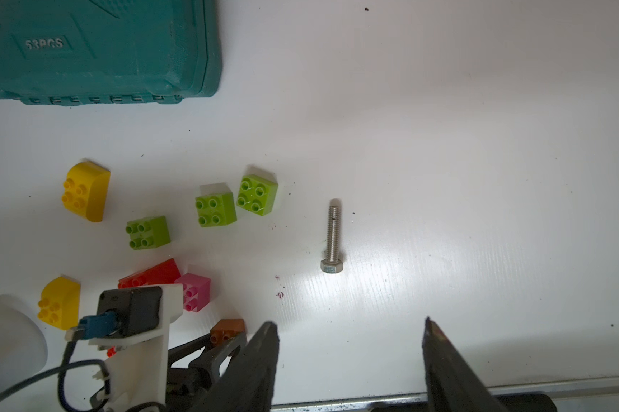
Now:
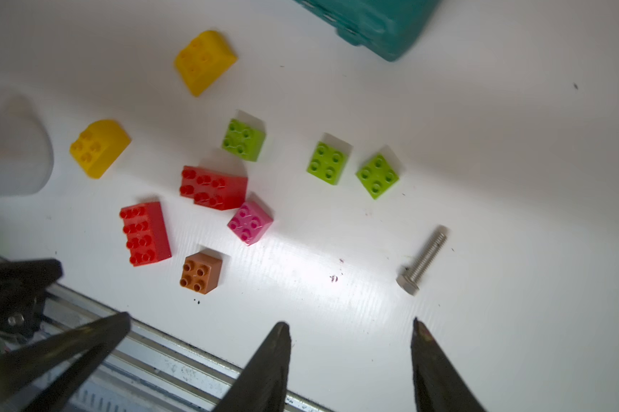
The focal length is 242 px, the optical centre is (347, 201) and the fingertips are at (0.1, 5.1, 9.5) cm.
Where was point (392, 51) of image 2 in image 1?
[198, 90]
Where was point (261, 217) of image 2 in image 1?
[197, 283]
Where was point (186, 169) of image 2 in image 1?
[122, 281]
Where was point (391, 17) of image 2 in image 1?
[165, 72]
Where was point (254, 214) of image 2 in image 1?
[190, 285]
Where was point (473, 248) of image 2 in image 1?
[367, 201]
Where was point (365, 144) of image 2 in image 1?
[234, 174]
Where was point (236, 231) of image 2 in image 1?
[186, 307]
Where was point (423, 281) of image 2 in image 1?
[345, 253]
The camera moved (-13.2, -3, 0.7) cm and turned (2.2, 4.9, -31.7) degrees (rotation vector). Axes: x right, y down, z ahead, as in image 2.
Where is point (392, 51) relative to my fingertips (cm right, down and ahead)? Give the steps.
Same point in image 1: (198, 90)
Lens distortion: small
Corrected for the turn = (198, 90) rotated by (-2.2, -4.9, 31.7) degrees = (255, 28)
Parallax in x = 255 - 392 = -137 px
Pixels from centre = 255 - 347 = -92 px
Depth = (focal length * move right - pixels from centre * move ahead) / parallax = (242 * (-13.2) - (-92) * 0.7) / (-137) = (-3194.4 - (-64.4)) / (-137) = -3130 / (-137) = 22.8 cm
Right of the camera: about 4.2 cm
Down from the camera: about -13.3 cm
From the fingertips = (right, down, depth) - fingertips = (4.2, -13.3, 22.8) - (0.1, 5.1, 9.5) = (4.1, -18.4, 13.3) cm
Would closing now pinch that exact spot? no
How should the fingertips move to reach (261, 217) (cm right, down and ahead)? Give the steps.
Same point in image 1: (197, 283)
Lens distortion: small
Corrected for the turn = (197, 283) rotated by (-2.2, -4.9, 31.7) degrees = (141, 195)
Parallax in x = 141 - 261 = -120 px
Pixels from centre = 141 - 347 = -206 px
Depth = (focal length * move right - pixels from centre * move ahead) / parallax = (242 * (-13.2) - (-206) * 0.7) / (-120) = (-3194.4 - (-144.2)) / (-120) = -3050.2 / (-120) = 25.4 cm
Right of the camera = (x - centre x) * depth / focal length = (261 - 347) * 25.4 / 242 = -9.0 cm
Down from the camera = (y - centre y) * depth / focal length = (217 - 201) * 25.4 / 242 = 1.7 cm
From the fingertips = (right, down, depth) - fingertips = (-9.0, 1.7, 25.4) - (0.1, 5.1, 9.5) = (-9.1, -3.4, 15.9) cm
Would closing now pinch that exact spot? no
